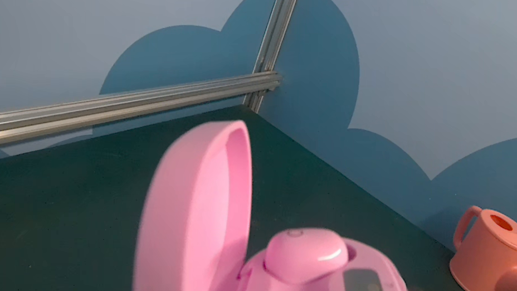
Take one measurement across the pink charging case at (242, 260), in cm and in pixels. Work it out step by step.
Actual size ≈ 5.7 cm
Edge pixels: (135, 260), (389, 260)
Apparent size = 389 - 135 = 254 px
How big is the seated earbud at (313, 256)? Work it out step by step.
Actual size ≈ 2.0 cm
Edge pixels: (265, 256), (347, 256)
Apparent size = 347 - 265 = 82 px
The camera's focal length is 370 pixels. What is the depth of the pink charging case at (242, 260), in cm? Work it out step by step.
Depth = focal length × actual size / apparent size = 370 × 5.7 / 254 = 8.3 cm
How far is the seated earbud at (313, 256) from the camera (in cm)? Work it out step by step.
Depth = focal length × actual size / apparent size = 370 × 2.0 / 82 = 9.0 cm
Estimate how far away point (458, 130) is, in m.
0.724
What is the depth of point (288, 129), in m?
0.902
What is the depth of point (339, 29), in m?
0.807
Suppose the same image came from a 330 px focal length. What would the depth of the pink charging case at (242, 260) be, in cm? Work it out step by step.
Depth = focal length × actual size / apparent size = 330 × 5.7 / 254 = 7.4 cm
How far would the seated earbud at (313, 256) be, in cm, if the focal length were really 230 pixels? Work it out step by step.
Depth = focal length × actual size / apparent size = 230 × 2.0 / 82 = 5.6 cm
